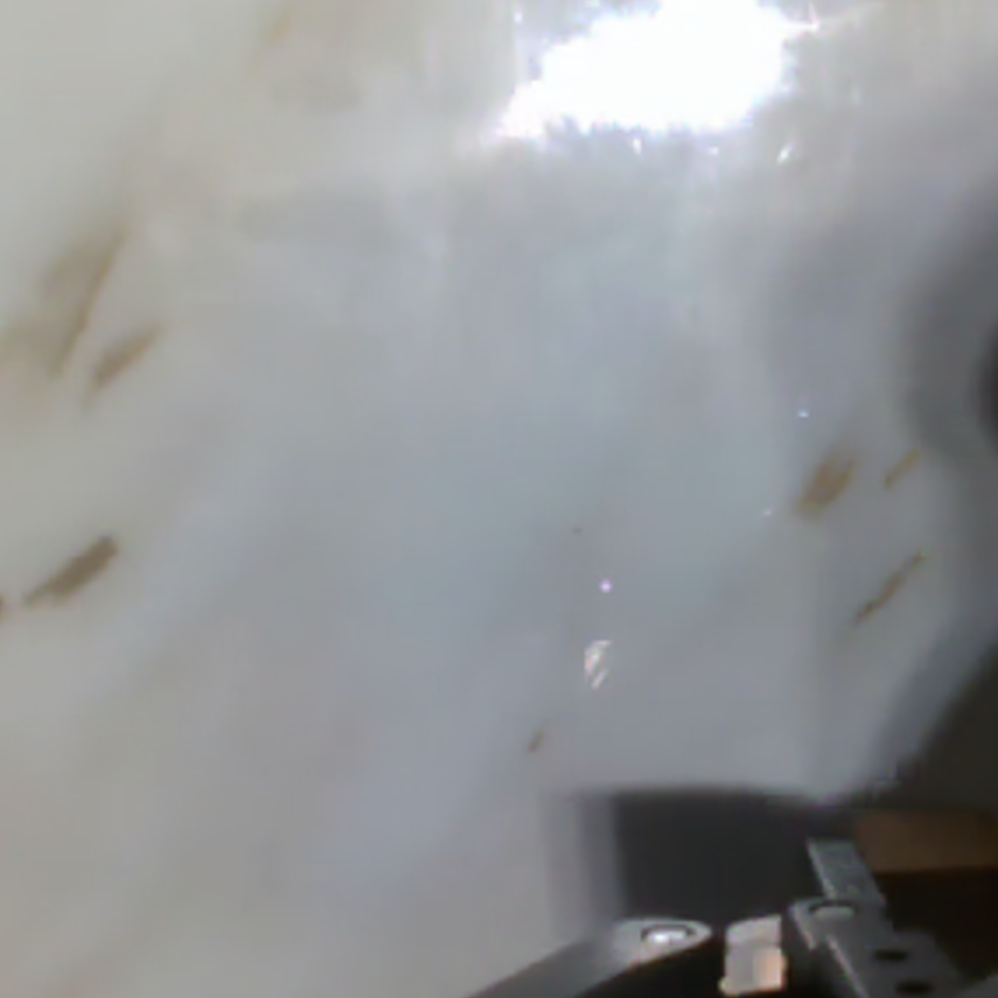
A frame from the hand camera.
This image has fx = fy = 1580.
Is less or more of the light found on the photo's right half than on its left half? More
Moving the light away from the photo's centre by pushing: which side is the pusher on, right or left? Left
